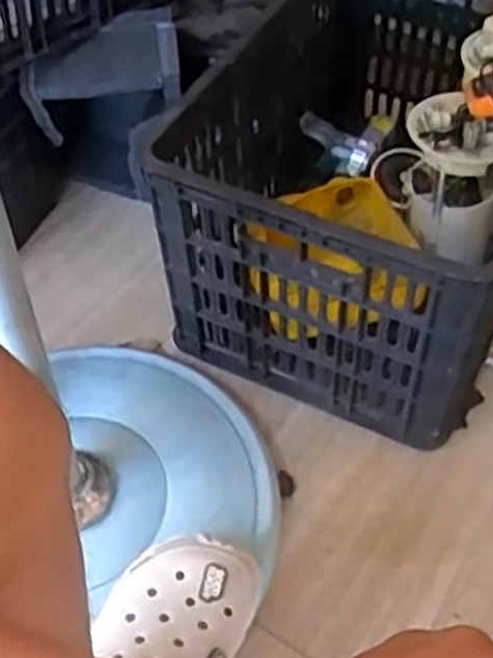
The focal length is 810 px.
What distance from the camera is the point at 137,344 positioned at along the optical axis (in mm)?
895

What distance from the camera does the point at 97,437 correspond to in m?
0.79

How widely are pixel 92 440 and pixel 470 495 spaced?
0.37 m

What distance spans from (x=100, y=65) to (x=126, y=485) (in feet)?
1.47

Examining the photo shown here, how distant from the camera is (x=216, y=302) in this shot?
2.673 feet

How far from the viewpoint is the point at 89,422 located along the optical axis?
31.72 inches

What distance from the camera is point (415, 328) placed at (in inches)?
27.11

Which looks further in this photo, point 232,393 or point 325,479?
point 232,393

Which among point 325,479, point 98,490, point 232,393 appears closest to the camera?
point 98,490

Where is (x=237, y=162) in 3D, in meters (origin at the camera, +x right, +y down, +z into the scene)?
(-0.010, -0.184, 0.904)

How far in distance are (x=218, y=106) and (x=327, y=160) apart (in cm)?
28.9

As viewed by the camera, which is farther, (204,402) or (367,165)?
(367,165)

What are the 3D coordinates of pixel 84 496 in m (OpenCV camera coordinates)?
(-0.142, 0.147, 0.715)

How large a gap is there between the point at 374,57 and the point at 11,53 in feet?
1.49

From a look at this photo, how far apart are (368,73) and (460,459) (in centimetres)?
52.1

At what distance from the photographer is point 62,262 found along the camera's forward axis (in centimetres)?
98.1

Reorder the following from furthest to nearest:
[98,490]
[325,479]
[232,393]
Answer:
[232,393] → [325,479] → [98,490]

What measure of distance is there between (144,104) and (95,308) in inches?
9.94

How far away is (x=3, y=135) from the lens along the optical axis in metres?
0.90

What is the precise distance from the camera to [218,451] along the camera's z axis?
76.6 cm

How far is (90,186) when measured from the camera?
106.5 cm

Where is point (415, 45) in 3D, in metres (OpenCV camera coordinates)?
(0.209, -0.352, 1.009)
